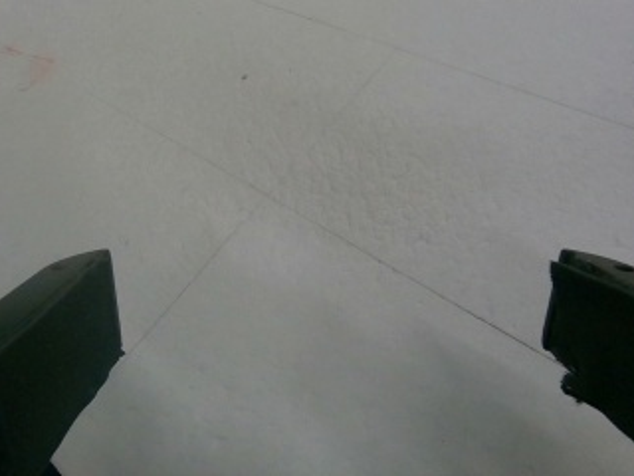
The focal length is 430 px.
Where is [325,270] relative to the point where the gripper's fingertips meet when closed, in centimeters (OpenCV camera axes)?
(0.1, 0.3, 3.9)

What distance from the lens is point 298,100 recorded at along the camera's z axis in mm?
189

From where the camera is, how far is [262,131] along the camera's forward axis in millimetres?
182

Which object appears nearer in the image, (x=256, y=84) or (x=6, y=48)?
(x=256, y=84)

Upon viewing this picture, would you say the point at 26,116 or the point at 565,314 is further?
the point at 26,116

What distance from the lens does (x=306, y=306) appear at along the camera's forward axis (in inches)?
5.77

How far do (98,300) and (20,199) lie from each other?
13.5cm

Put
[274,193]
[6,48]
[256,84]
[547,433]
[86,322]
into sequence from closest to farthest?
1. [86,322]
2. [547,433]
3. [274,193]
4. [256,84]
5. [6,48]

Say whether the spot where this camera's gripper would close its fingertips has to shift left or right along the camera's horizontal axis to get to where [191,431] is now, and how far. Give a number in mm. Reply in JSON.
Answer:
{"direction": "left", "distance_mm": 41}

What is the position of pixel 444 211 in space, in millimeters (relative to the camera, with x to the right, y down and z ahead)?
(46, -10, 159)

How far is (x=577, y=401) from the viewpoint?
12.8 cm

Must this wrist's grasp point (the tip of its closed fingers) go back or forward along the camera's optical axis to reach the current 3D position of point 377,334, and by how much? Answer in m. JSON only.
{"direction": "forward", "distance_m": 0.028}

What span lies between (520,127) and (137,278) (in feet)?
0.520

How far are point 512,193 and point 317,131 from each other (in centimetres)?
7.8

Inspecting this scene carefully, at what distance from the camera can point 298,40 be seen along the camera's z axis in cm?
20.7

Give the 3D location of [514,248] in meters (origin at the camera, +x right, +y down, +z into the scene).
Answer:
(0.067, 0.004, 0.151)

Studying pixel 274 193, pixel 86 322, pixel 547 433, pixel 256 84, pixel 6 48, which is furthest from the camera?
pixel 6 48

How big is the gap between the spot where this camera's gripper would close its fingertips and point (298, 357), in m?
0.041

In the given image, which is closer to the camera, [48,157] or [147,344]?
[147,344]

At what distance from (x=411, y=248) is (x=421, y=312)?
0.91 inches

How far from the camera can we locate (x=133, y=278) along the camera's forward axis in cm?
15.6

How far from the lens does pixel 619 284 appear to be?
0.247 ft

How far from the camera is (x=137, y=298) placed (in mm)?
152

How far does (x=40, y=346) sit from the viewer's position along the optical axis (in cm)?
6.3

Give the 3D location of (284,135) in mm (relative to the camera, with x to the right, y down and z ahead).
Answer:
(-14, -43, 181)

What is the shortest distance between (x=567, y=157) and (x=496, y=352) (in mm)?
81
